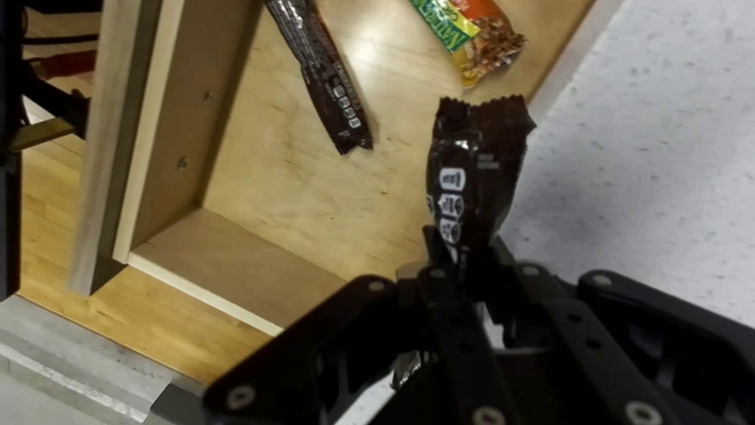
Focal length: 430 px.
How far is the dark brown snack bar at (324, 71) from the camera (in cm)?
32.0
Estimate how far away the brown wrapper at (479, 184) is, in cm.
13.7
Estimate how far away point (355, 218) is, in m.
0.389
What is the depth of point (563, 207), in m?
0.191
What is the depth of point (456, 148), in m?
0.130
